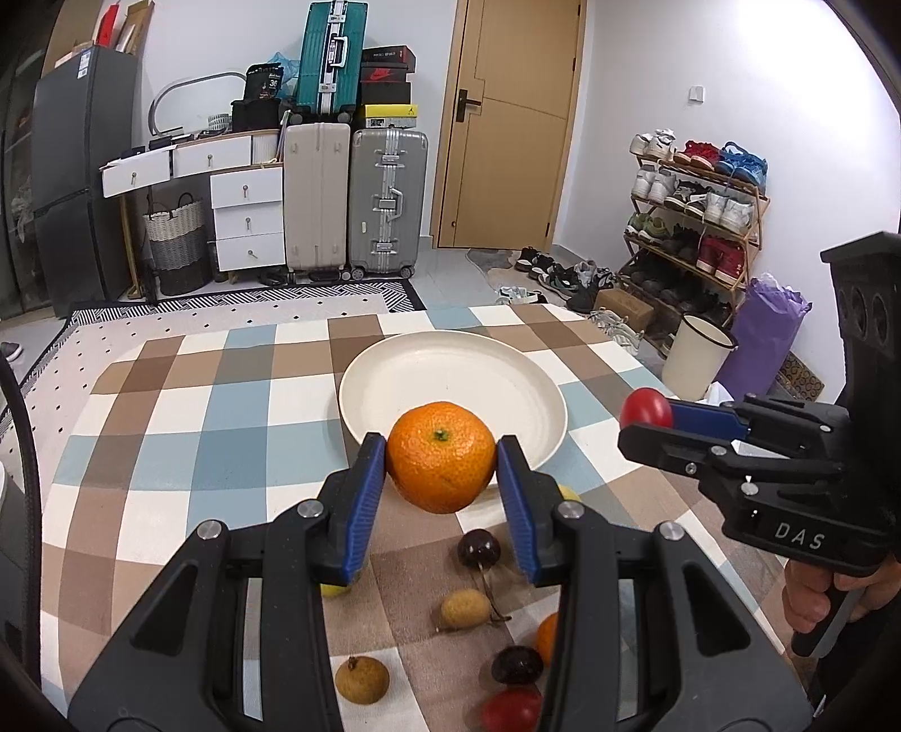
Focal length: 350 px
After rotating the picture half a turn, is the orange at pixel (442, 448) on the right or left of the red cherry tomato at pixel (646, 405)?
right
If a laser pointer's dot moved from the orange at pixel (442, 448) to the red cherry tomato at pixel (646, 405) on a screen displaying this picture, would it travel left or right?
right
